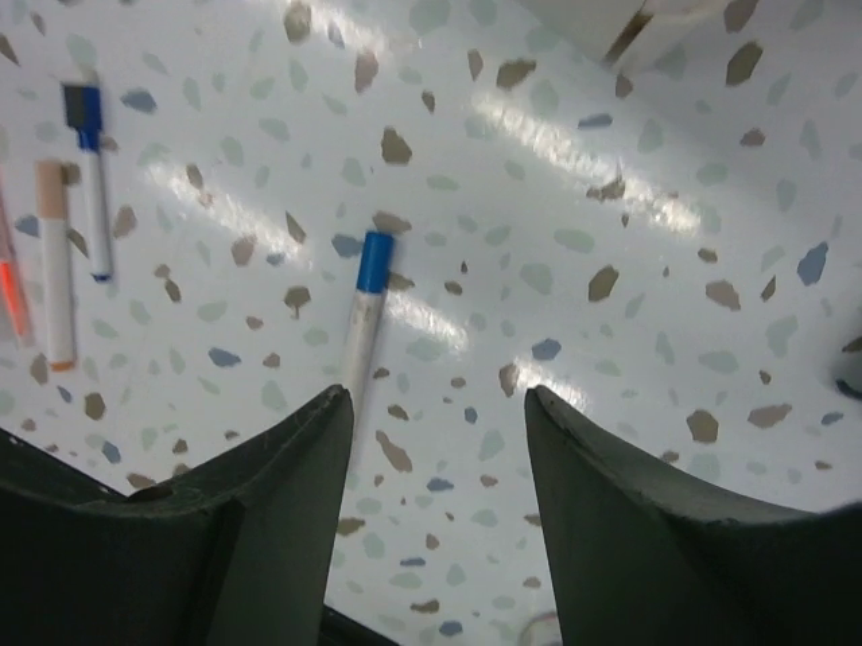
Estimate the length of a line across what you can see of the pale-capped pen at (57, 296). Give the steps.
True size: about 12.2 cm
Edge pixels: (49, 162), (62, 369)
Apparent size = sqrt((62 - 49)^2 + (369 - 162)^2) = 207 px
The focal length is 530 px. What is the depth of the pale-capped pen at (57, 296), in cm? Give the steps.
Distance from the camera = focal length * true size / apparent size = 530 * 12.2 / 207 = 31.2 cm
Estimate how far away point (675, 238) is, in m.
0.267
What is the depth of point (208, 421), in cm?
32.5
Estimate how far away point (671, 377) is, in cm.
28.5
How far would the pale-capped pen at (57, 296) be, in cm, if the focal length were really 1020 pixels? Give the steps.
Distance from the camera = focal length * true size / apparent size = 1020 * 12.2 / 207 = 60.1 cm
